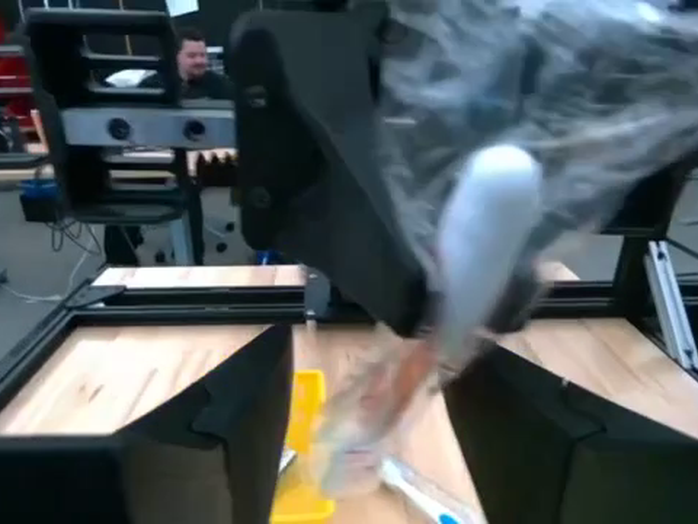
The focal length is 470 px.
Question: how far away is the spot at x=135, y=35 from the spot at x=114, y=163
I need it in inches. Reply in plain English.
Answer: The Euclidean distance from the spot at x=114, y=163 to the spot at x=135, y=35 measures 1.4 inches.

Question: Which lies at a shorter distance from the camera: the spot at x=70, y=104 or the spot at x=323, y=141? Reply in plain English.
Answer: Between the spot at x=70, y=104 and the spot at x=323, y=141, the one closer to the camera is the spot at x=323, y=141.

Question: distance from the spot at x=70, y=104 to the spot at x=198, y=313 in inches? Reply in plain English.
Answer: The spot at x=198, y=313 lies at a distance from the spot at x=70, y=104 of about 20.2 inches.

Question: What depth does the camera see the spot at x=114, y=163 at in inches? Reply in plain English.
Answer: The camera's distance to the spot at x=114, y=163 comes out to 5.3 inches.

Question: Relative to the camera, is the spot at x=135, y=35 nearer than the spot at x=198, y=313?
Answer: yep

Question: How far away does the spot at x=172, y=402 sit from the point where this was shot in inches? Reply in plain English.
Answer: The spot at x=172, y=402 appears at a camera distance of 2.7 inches.

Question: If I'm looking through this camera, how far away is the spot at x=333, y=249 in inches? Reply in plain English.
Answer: The spot at x=333, y=249 appears at a camera distance of 3.9 inches.

